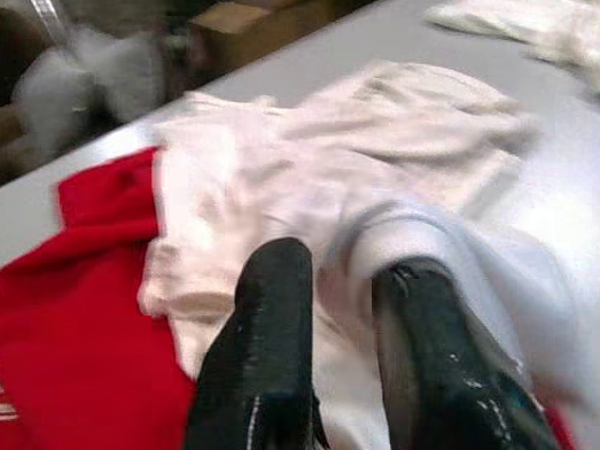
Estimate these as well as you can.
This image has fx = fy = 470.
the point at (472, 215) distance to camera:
0.34 meters
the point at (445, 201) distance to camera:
0.35 meters
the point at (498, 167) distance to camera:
0.37 meters
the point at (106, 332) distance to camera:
0.28 meters
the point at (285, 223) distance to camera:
0.31 meters
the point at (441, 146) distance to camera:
0.39 meters
